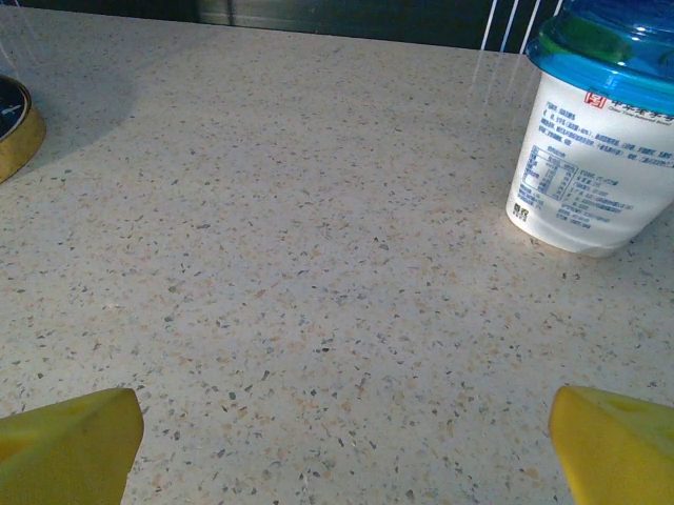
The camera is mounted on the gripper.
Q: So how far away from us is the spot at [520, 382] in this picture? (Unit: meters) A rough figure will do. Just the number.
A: 0.17
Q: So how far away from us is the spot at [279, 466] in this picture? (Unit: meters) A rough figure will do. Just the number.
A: 0.15
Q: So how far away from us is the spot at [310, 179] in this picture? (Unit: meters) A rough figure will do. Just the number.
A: 0.26
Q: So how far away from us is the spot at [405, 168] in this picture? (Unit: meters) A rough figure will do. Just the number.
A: 0.27
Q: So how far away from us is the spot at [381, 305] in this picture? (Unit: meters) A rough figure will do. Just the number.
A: 0.20
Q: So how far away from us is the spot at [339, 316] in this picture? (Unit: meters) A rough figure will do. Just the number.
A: 0.19
